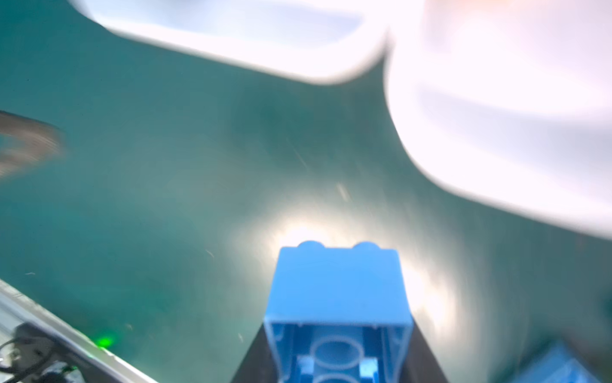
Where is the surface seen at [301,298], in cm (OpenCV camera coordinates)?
(0.0, 2.1, 6.7)

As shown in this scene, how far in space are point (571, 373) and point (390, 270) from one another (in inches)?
8.65

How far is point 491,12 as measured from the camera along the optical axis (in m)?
0.175

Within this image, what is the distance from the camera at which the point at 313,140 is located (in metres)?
0.242

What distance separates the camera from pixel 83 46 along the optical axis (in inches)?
12.11

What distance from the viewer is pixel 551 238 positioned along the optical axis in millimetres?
196

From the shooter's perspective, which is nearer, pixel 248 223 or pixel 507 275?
pixel 507 275

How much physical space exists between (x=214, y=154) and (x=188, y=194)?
0.049 meters

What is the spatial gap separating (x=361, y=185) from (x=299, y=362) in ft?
0.559

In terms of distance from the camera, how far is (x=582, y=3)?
6.24 inches

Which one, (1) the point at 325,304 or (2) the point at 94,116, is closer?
(1) the point at 325,304

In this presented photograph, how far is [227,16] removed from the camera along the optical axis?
0.796ft

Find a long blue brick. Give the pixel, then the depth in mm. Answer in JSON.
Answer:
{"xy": [337, 288], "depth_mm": 68}

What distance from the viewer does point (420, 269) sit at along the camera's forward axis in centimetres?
23.1

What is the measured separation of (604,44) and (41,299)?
599 millimetres

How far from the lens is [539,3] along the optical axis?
166mm

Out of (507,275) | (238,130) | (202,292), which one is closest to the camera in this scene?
(507,275)

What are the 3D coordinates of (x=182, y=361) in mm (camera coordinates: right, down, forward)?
(-126, 161, 337)
